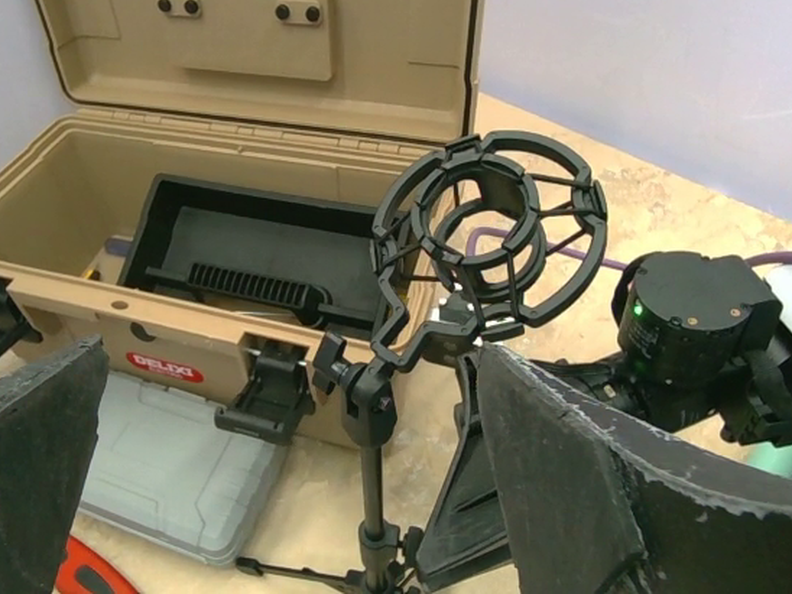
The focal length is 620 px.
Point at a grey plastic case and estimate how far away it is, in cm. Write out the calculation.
Location: (182, 477)
Edge pixels: (148, 540), (203, 400)
Size in the image = √((203 − 148)² + (540 − 400)²) = 150 px
Real size ≈ 11.9 cm
Depth = focal length × real size ÷ size in the image = 620 × 11.9 ÷ 150 = 49.2 cm
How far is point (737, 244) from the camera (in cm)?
71.0
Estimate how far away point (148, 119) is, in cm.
65.8
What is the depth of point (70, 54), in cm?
65.9
